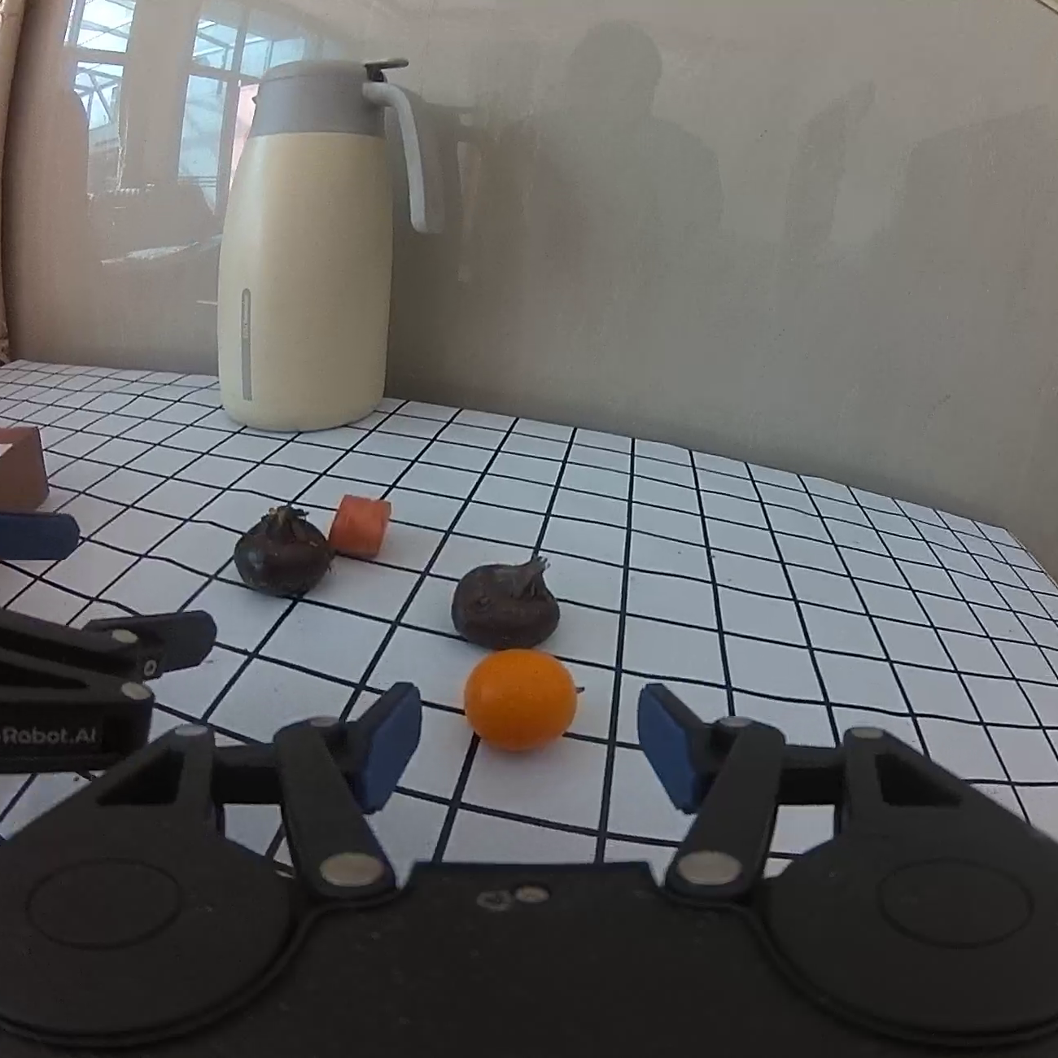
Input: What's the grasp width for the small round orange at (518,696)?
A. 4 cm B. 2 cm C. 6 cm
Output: A
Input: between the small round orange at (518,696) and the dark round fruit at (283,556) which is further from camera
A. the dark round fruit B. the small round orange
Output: A
